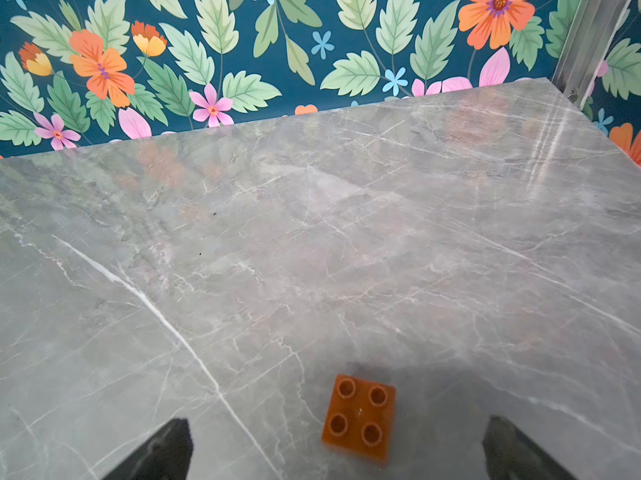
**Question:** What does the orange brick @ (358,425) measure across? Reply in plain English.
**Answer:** Just about 1.2 in.

